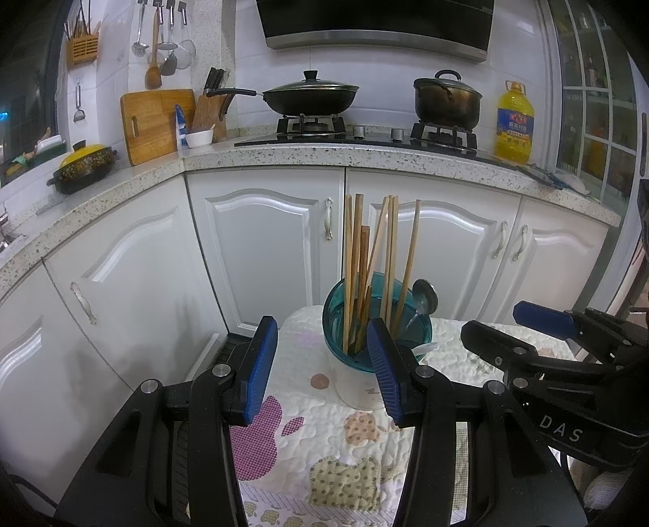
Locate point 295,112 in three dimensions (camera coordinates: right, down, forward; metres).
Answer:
(-0.081, -0.479, 0.678)

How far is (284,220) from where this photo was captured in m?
0.631

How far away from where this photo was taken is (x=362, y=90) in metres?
0.856

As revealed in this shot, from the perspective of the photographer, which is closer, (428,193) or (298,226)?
(428,193)

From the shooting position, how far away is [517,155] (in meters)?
0.706

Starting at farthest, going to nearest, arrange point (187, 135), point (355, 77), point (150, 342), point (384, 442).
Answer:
point (355, 77) > point (187, 135) > point (150, 342) > point (384, 442)

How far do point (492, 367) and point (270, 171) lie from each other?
611 mm

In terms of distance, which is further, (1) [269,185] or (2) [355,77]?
(2) [355,77]

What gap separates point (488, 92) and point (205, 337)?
1.533 m

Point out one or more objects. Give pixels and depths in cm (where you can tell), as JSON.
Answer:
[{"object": "white spoon", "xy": [426, 350]}, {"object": "metal spoon", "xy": [424, 302], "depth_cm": 25.3}, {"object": "teal insert", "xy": [337, 324]}, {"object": "speckled counter", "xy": [365, 156], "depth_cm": 47.8}, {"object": "yellow-lidded pot", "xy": [83, 168]}, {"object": "oil bottle", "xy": [514, 122]}]

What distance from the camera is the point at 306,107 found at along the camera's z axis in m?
0.657

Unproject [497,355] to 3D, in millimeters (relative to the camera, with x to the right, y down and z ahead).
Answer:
(93, 48, 102)

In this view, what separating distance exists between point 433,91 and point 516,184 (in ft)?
1.187

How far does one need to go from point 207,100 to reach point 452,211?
95.9 centimetres

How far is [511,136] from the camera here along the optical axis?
2.185ft

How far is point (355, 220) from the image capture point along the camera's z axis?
0.891 ft

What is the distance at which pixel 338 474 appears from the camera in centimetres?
20.8

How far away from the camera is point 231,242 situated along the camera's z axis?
0.708 metres
